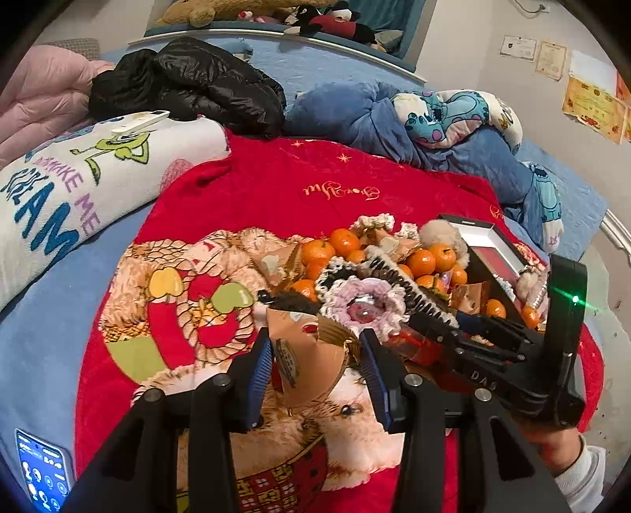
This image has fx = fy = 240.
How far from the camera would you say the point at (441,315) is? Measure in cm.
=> 19.0 cm
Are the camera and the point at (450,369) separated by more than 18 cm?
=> no
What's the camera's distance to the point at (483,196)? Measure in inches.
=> 24.2 in
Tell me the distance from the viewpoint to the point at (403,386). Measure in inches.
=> 2.9 in
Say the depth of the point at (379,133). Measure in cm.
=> 64.3 cm
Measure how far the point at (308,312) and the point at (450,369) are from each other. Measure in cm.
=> 11.1 cm
